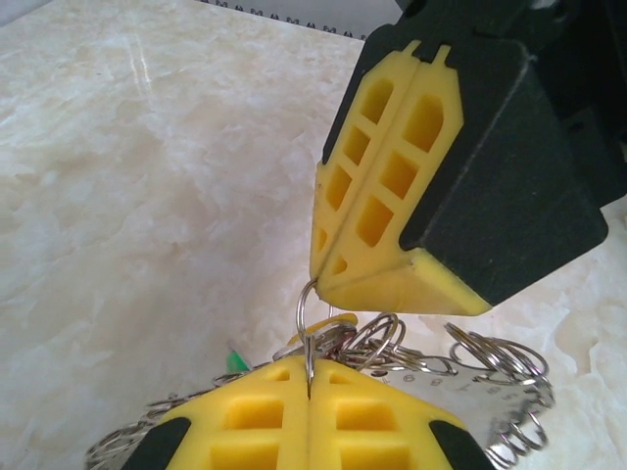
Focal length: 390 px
i need the depth for pixel 411,326
(Unit: mm)
258
Would you say pixel 406,421 sits under 40 mm away from the camera? Write 1 for yes and 0 for no.
0
Is pixel 448,45 farther from the camera than pixel 181,97? Write 1 for yes and 0 for no.
0
How far is pixel 143,356 from where the picture was taken (mm)?
231
does the camera sit more than 220 mm from pixel 329,142
Write 1 for yes and 0 for no.
0
How far is pixel 181,97 from pixel 448,45 (mm)?
368
How much distance separates the camera from pixel 100,344 (mm)?
233
